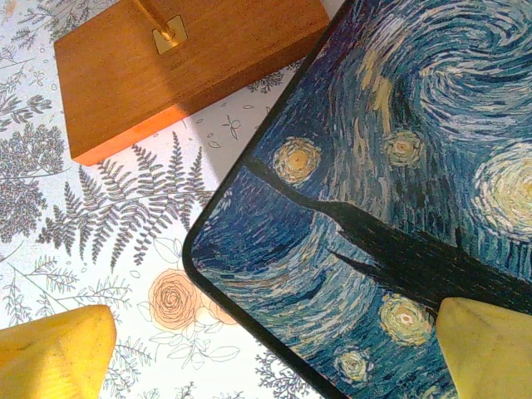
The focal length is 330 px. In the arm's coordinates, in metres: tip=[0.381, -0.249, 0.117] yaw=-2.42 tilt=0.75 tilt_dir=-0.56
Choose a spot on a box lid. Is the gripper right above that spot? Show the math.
Box lid: at (391, 191)
Spot straight below the gripper: (318, 301)
Gap right in the image ≈ 0.036 m
Gap up in the image ≈ 0.040 m
Image right, in the arm's axes = (cos(yaw), sin(yaw)) = (cos(-2.42), sin(-2.42)) = (-0.751, -0.661)
Image up, in the arm's axes = (-sin(yaw), cos(yaw)) = (0.661, -0.751)
Move = gap right × image right + gap up × image up = 0.036 × (-0.751, -0.661) + 0.040 × (0.661, -0.751) = (-0.001, -0.054) m
New position = tip + move = (0.381, -0.249) + (-0.001, -0.054) = (0.380, -0.303) m
Distance to move = √((-0.001)² + (-0.054)²) = 0.054 m
Lined up (within 0.02 m)? 0.054 ≥ 0.02, so no
